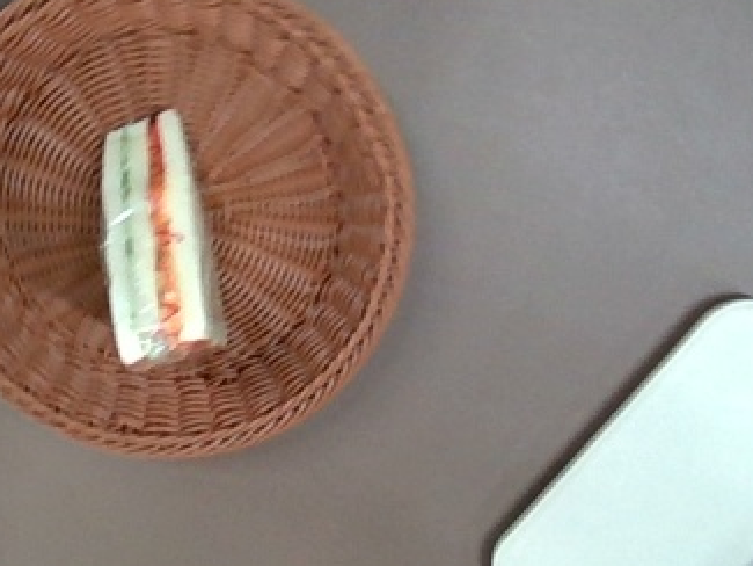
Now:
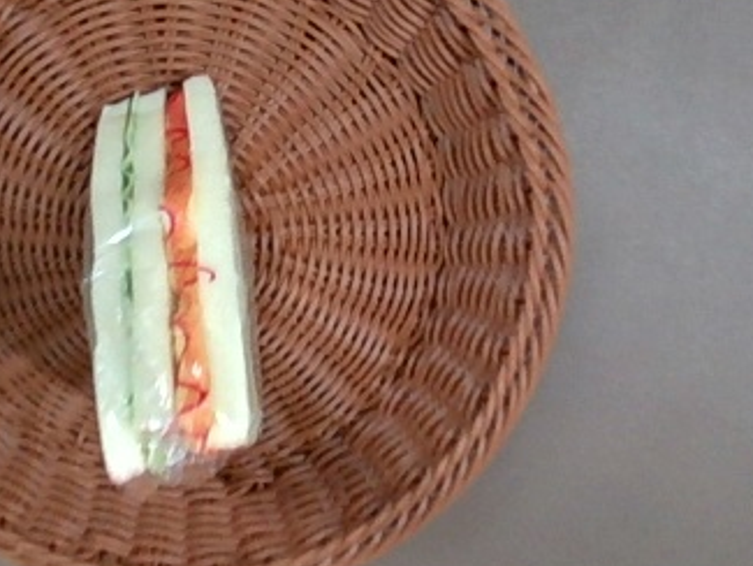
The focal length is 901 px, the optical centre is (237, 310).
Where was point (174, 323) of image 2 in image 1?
[158, 268]
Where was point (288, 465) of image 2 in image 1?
[247, 364]
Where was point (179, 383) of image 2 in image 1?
[162, 304]
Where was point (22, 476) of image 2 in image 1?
[68, 380]
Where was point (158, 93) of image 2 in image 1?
[142, 123]
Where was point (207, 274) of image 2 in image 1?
[176, 238]
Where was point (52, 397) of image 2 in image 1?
[84, 327]
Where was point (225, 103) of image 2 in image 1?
[187, 125]
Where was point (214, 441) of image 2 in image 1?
[184, 337]
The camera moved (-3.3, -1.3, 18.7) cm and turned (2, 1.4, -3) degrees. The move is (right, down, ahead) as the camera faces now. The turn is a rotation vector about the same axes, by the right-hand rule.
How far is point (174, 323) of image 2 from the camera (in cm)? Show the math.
Match in image 1: (158, 268)
Lens distortion: small
Without the rotation = (158, 268) rotated by (-2, -1.4, 3) degrees = (137, 295)
Parallax in x = 137 - 174 = -37 px
Pixels from centre = 137 - 237 = -100 px
Depth = (focal length * move right - pixels from centre * move ahead) / parallax = (901 * (-3.3) - (-100) * 18.7) / (-37) = (-2973.3 - (-1870)) / (-37) = -1103.3 / (-37) = 29.8 cm
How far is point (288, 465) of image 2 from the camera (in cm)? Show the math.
Match in image 1: (247, 364)
Lens distortion: small
Without the rotation = (247, 364) rotated by (-2, -1.4, 3) degrees = (221, 396)
Parallax in y = 396 - 465 = -69 px
Pixels from centre = 396 - 310 = 86 px
Depth = (focal length * move down - pixels from centre * move ahead) / parallax = (901 * (-1.3) - 86 * 18.7) / (-69) = (-1171.3 - 1608.2) / (-69) = -2779.5 / (-69) = 40.3 cm
